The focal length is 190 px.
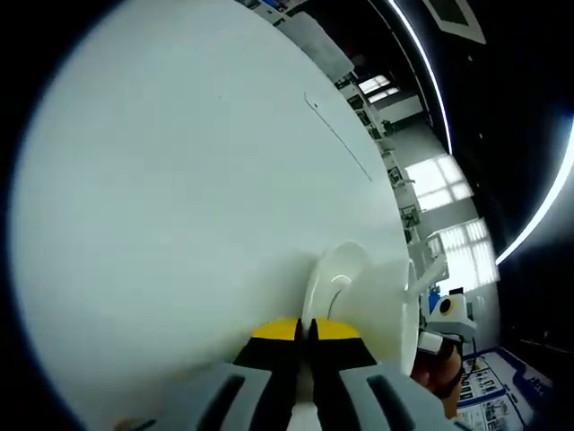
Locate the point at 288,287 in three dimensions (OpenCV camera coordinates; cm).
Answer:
(-1.0, 4.1, 14.0)

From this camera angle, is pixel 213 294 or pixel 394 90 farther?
pixel 394 90

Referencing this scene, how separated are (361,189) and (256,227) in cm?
30.2

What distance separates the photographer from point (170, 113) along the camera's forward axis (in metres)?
0.089

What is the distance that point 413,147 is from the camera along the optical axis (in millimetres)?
4793

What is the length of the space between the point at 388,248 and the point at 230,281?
428 millimetres

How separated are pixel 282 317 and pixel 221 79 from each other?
0.231 m

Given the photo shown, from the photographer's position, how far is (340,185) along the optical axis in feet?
0.923

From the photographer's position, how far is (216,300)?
93 millimetres

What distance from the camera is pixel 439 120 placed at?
3.600 meters

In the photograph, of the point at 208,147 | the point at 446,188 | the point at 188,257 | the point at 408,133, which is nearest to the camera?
the point at 188,257

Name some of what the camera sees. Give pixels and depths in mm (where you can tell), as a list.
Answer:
- white cup (381,310)
- white spoon (430,272)
- white table (180,180): 92 mm
- white saucer (325,275)

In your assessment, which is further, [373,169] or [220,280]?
[373,169]

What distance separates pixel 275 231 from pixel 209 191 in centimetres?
5.9

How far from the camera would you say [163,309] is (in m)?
0.068

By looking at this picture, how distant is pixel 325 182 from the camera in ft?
0.793

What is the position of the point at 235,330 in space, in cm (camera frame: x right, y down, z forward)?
(-3.9, 5.7, 9.5)

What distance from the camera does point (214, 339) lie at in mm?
84
